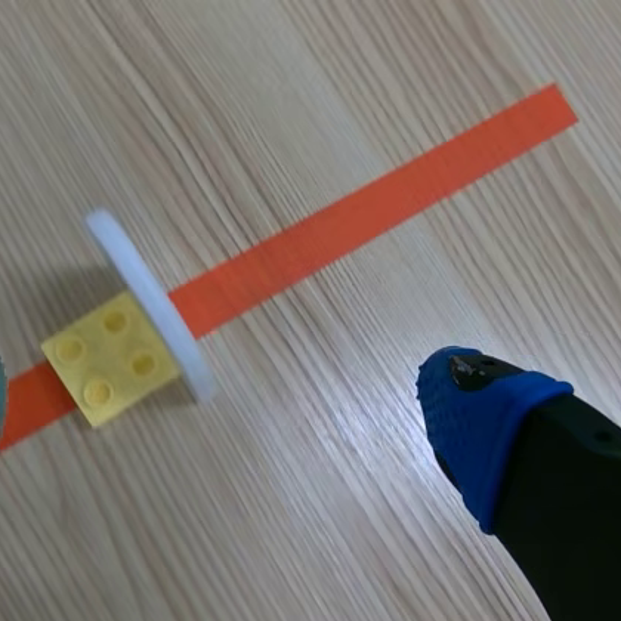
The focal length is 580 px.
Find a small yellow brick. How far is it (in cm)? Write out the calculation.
Position in the image: (111, 358)
Edge pixels: (83, 316), (137, 401)
Size in the image = √((137 - 83)² + (401 - 316)²) = 101 px
True size ≈ 3.2 cm
Depth = focal length · true size / size in the image = 580 · 3.2 / 101 = 18.4 cm
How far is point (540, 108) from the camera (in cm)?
24.6
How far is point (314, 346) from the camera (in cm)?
21.6
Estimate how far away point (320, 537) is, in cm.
20.5
